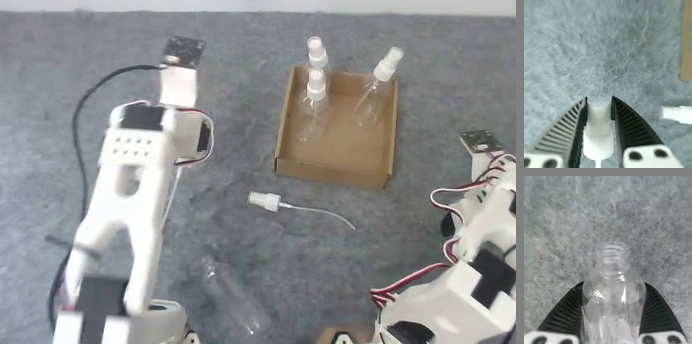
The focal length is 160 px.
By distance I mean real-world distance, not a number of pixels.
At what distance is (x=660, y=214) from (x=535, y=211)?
0.287ft

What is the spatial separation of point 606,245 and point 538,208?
5.3 centimetres

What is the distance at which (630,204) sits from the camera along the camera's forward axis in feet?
0.350

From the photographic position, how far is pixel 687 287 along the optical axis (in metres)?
0.128

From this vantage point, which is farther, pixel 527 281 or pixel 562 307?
pixel 527 281

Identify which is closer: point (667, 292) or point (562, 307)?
point (562, 307)

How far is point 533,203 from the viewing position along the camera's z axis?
113mm

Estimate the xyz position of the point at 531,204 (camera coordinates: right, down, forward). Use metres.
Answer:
(-0.052, -0.038, 0.113)

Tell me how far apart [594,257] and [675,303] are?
0.082 metres

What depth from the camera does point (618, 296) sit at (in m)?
0.121

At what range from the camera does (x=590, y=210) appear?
11.1 centimetres

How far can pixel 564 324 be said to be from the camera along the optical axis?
8.7cm

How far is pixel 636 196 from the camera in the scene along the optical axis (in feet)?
0.342

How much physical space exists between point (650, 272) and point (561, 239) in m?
0.074

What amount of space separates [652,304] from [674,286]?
0.133ft

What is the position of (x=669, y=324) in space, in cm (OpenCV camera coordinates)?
(3.3, 3.5, 8.3)

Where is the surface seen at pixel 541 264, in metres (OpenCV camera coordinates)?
(-0.052, 0.003, 0.131)

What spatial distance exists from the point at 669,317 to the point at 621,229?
66 millimetres

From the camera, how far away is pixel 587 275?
0.127 meters

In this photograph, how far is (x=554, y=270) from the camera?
133mm
